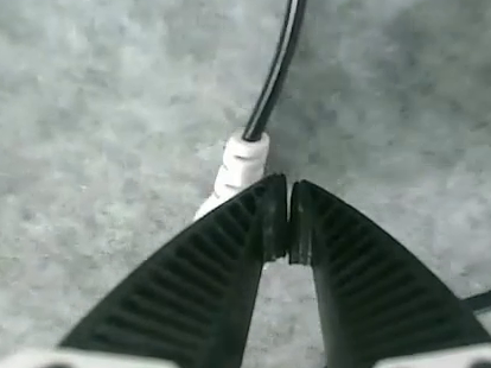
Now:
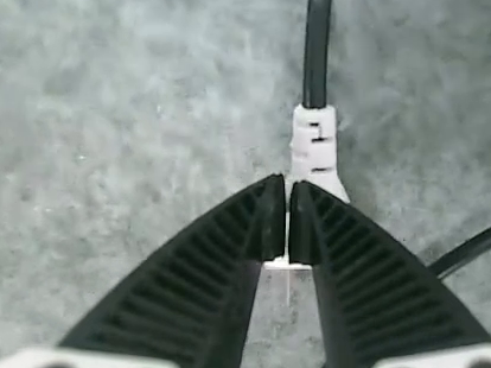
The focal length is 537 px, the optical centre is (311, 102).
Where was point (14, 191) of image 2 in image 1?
[16, 211]
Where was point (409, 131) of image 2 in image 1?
[422, 190]
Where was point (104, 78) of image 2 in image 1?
[103, 118]
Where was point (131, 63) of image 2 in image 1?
[130, 106]
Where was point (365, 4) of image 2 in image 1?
[390, 69]
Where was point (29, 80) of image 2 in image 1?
[22, 113]
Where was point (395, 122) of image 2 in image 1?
[408, 181]
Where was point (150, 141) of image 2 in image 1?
[151, 178]
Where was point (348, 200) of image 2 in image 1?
hidden
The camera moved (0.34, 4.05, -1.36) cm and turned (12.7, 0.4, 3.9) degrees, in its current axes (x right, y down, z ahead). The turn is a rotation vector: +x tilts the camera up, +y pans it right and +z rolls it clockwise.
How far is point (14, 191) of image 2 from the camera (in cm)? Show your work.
In image 1: (16, 211)
Lens distortion: small
Corrected for the turn = (16, 211) rotated by (-12.7, -0.4, -3.9) degrees = (1, 366)
Parallax in y = 366 - 191 = 175 px
Pixels from centre = 366 - 102 = 264 px
Depth = (focal length * move down - pixels from centre * move ahead) / parallax = (537 * 4.05 - 264 * (-1.36)) / 175 = (2174.85 - (-359.04)) / 175 = 2533.89 / 175 = 14.5 cm
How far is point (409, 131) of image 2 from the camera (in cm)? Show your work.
In image 1: (422, 190)
Lens distortion: small
Corrected for the turn = (422, 190) rotated by (-12.7, -0.4, -3.9) degrees = (435, 310)
Parallax in y = 310 - 131 = 179 px
Pixels from centre = 310 - 102 = 208 px
Depth = (focal length * move down - pixels from centre * move ahead) / parallax = (537 * 4.05 - 208 * (-1.36)) / 179 = (2174.85 - (-282.88)) / 179 = 2457.73 / 179 = 13.7 cm
